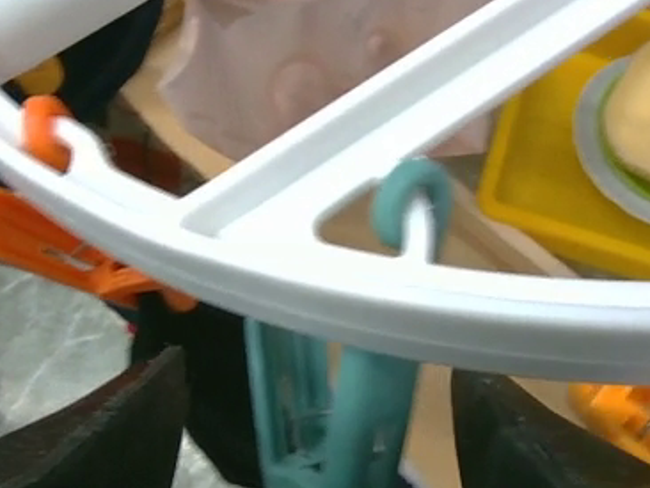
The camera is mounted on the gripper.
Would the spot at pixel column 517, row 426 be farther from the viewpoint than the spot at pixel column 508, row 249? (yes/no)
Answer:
No
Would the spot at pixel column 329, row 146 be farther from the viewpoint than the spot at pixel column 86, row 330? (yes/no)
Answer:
No
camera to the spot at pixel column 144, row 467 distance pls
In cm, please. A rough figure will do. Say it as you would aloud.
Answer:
Twelve centimetres
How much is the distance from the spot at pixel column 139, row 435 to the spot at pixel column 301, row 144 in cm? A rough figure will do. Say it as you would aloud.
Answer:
Six centimetres
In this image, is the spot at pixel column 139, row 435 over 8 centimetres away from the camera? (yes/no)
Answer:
Yes
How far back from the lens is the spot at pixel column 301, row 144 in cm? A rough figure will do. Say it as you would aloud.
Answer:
Ten centimetres
